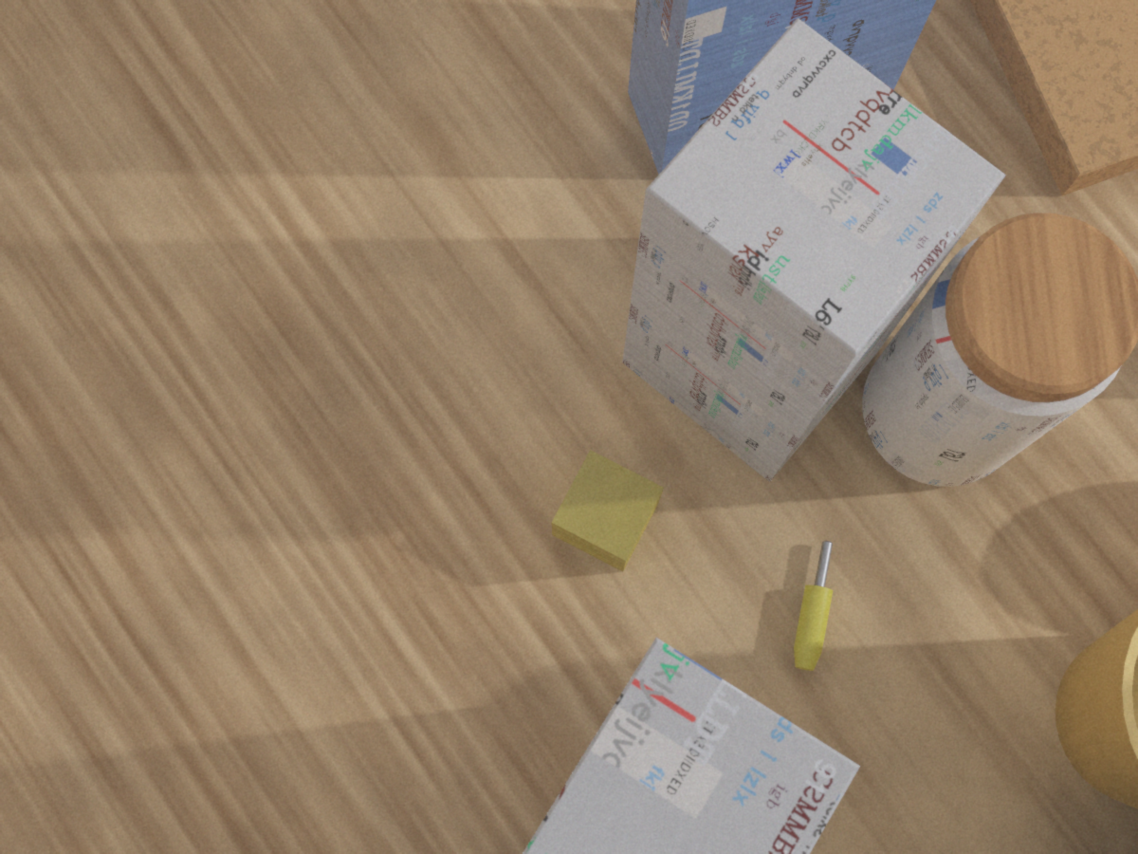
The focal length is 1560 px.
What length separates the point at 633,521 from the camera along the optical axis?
562 millimetres

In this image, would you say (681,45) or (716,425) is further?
(716,425)

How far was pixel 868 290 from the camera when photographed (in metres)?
0.422

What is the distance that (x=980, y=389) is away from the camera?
1.563 feet

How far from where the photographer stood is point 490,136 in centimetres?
62.7

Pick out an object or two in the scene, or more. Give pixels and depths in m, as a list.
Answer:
- plug [814,615]: 0.575 m
- cube [606,510]: 0.563 m

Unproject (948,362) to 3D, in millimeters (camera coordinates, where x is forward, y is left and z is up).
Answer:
(479, -117, 20)

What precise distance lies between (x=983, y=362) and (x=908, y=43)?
16.5 centimetres

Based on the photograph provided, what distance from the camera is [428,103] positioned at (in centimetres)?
63.0

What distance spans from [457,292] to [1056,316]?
0.793 ft

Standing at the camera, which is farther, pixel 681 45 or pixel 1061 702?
pixel 1061 702

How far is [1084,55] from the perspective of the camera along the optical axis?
0.612m

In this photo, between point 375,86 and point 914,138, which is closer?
point 914,138

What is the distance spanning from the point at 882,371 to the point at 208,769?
28.5 cm

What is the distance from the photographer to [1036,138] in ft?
2.053

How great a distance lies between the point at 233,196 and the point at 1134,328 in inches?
13.62

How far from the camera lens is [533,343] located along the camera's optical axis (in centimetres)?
60.8

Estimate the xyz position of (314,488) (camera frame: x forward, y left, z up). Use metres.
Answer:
(0.595, 0.097, -0.023)
